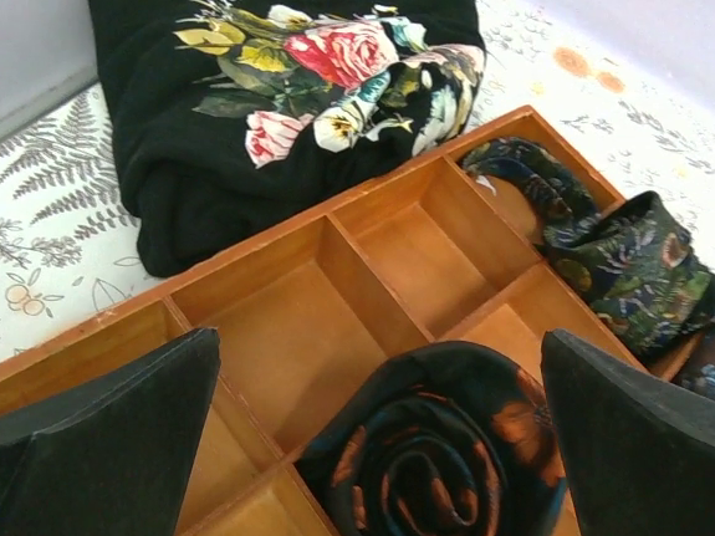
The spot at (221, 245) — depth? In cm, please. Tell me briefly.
25.8 centimetres from the camera.
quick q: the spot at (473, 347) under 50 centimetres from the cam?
Yes.
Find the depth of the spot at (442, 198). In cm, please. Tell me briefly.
Roughly 31.6 centimetres.
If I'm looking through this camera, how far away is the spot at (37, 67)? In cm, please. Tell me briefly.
34.7 centimetres or so.
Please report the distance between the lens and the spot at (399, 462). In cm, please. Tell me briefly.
Close to 20.2 centimetres.
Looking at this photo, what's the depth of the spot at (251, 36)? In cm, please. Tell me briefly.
Approximately 31.1 centimetres.
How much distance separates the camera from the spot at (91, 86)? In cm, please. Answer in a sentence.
The camera is 34.0 centimetres from the spot at (91, 86).
